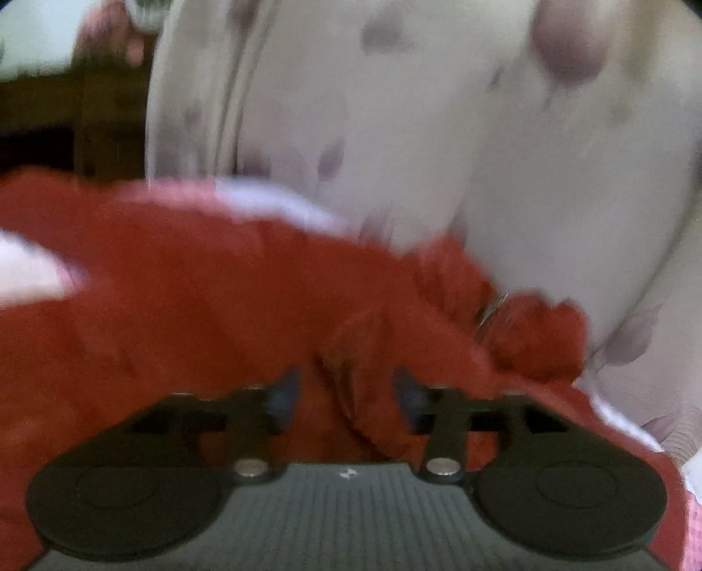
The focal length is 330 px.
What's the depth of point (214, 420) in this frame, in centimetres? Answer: Roughly 7.5 centimetres.
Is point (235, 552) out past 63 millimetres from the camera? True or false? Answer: false
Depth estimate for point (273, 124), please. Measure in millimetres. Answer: About 478 millimetres.
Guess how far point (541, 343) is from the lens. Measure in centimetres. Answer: Estimated at 27.4 centimetres.
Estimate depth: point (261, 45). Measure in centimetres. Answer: That's 42.2 centimetres.
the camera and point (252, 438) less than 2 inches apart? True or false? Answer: false
